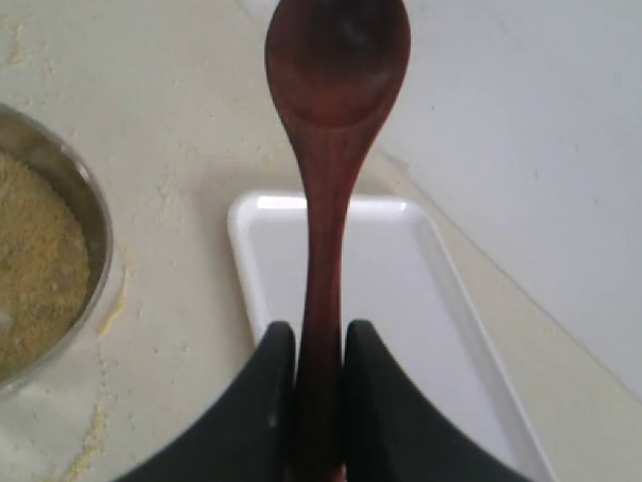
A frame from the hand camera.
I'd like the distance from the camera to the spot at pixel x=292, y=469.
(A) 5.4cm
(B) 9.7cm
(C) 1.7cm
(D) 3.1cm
(B)
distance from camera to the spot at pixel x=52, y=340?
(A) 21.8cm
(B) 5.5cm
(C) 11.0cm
(A)
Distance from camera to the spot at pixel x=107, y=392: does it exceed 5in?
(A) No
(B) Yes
(B)
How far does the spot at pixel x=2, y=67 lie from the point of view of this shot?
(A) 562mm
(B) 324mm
(B)
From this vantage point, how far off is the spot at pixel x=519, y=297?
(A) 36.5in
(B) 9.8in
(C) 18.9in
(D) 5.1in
(C)
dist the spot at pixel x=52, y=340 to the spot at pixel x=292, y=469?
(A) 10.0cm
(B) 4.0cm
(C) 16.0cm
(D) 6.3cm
(C)
